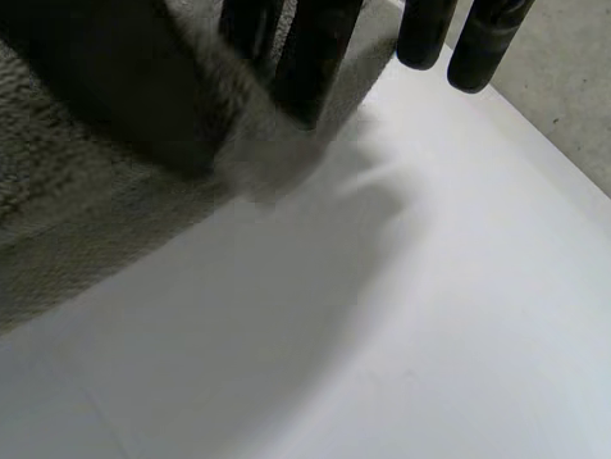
Camera distance of pixel [470, 110]?
1. 452 mm 2. 258 mm
-> 1
Camera distance of pixel [513, 145]?
1. 459 mm 2. 306 mm
-> 1
Camera distance of pixel [609, 69]?
1. 492 mm 2. 145 mm 3. 267 mm
-> 1
Camera distance of pixel [507, 108]?
1. 898 mm 2. 511 mm 3. 1576 mm 4. 291 mm
-> 2
Camera distance of pixel [534, 28]?
1. 512 mm 2. 801 mm
-> 1
Camera distance of pixel [493, 442]?
1. 192 mm 2. 273 mm
-> 2
depth from camera for pixel [405, 101]
1. 402 mm 2. 729 mm
-> 1
